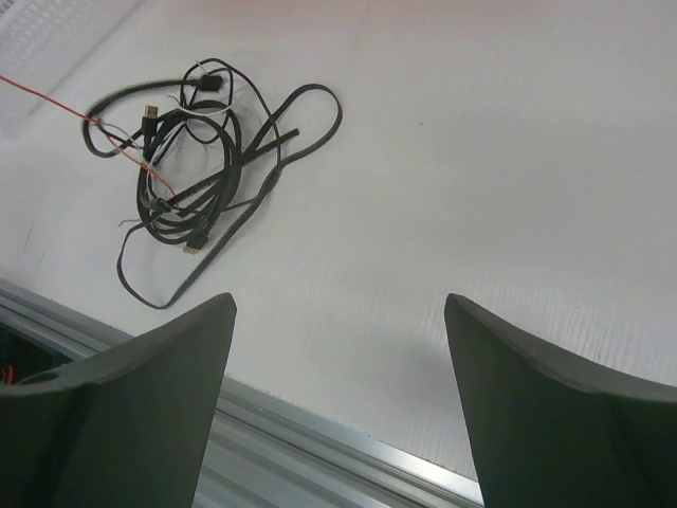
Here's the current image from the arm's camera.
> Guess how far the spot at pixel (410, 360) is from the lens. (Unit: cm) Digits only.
31.7
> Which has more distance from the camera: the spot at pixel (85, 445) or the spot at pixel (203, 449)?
spot at pixel (203, 449)
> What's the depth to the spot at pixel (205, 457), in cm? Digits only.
36.7
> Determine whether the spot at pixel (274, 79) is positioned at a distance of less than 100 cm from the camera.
yes
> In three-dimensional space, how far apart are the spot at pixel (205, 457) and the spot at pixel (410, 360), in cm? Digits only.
20.8
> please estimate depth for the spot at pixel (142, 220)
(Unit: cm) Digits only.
44.2
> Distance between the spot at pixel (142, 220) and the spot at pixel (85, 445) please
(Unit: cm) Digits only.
42.0
